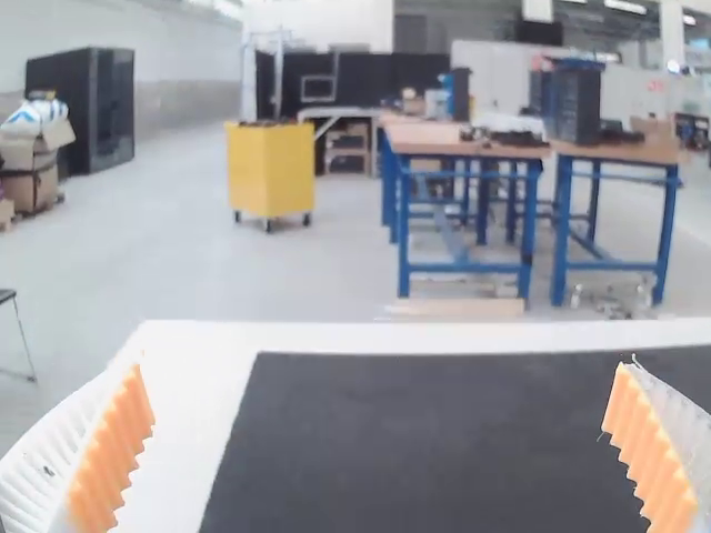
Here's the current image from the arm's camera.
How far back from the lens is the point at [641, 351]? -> 3.4 ft
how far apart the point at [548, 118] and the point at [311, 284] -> 5.8 ft
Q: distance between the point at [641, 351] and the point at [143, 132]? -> 25.6 ft
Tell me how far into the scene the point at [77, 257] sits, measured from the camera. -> 13.4 ft
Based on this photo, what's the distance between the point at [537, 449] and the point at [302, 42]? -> 25.1 ft
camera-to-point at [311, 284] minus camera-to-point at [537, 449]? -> 9.5 ft
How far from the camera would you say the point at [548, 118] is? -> 11.5 ft
